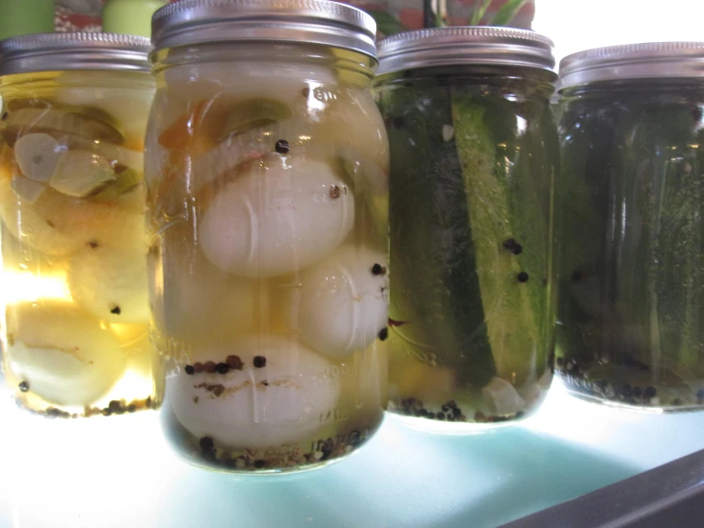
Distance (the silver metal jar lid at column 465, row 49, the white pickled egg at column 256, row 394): 17.4 centimetres
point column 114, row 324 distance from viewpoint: 46.1 centimetres
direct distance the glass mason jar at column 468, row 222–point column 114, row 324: 16.6 centimetres
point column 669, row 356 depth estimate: 47.9 centimetres
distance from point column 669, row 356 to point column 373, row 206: 16.3 centimetres
